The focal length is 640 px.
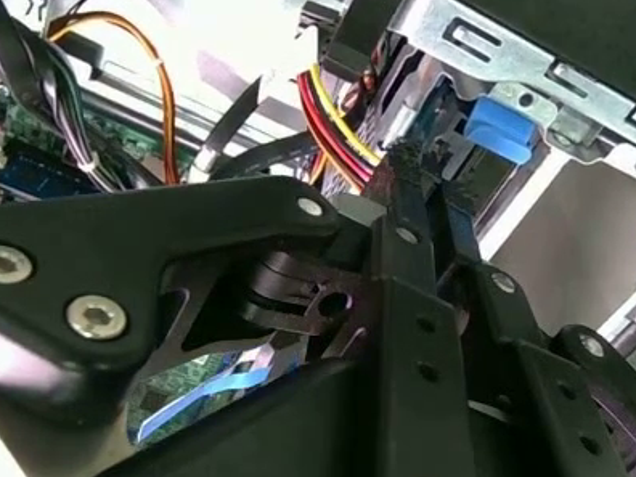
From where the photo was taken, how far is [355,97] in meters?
0.21

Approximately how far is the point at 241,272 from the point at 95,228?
0.03 metres

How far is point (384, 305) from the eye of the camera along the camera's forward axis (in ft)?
0.30

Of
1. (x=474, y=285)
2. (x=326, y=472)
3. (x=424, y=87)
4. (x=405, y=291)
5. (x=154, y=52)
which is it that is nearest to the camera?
(x=326, y=472)

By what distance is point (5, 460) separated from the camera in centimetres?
6.8

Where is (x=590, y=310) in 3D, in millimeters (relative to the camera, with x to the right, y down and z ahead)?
(95, 25, 215)

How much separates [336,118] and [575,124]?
0.06m

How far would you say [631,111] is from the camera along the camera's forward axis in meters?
0.14

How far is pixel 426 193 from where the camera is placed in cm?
15.0

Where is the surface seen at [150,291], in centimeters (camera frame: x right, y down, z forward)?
(-2.0, 0.6, 7.9)

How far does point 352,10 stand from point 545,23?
1.52 inches

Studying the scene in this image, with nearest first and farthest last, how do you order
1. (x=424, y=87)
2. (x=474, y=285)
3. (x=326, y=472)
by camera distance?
1. (x=326, y=472)
2. (x=474, y=285)
3. (x=424, y=87)

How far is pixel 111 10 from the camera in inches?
11.82

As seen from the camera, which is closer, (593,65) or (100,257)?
(100,257)

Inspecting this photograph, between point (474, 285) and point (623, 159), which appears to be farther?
point (623, 159)

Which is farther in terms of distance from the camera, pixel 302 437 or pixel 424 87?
pixel 424 87

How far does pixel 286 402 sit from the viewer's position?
0.08 metres

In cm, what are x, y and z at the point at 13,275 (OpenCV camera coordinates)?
(-3.3, 0.4, 7.2)

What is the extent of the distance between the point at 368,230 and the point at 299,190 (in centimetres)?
1.5

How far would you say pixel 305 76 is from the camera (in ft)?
0.57

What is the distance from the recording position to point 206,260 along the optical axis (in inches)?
3.64

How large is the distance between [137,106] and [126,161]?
0.07 m

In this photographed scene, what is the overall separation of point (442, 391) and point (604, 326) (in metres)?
0.12
